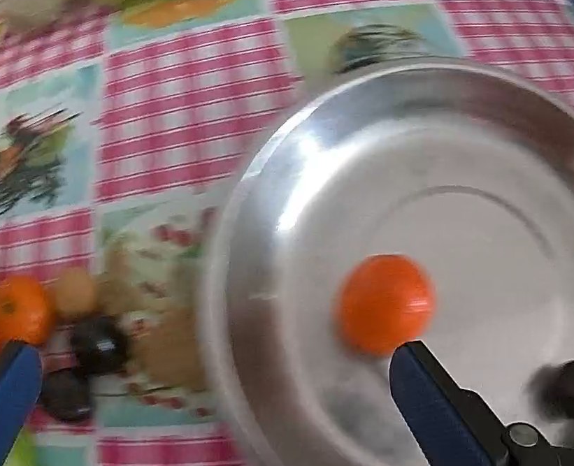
distance the surface at (482,418) to the surface at (542,403): 13 cm
estimated depth of the surface at (502,191): 21 cm
greater camera distance (the surface at (101,443), the surface at (482,418)): the surface at (101,443)
the surface at (181,457) camera range: 17 cm
distance from camera to the surface at (210,439): 17 cm
range the surface at (181,457) to the surface at (502,191): 21 cm
sensor-to-surface at (450,311) distance: 19 cm
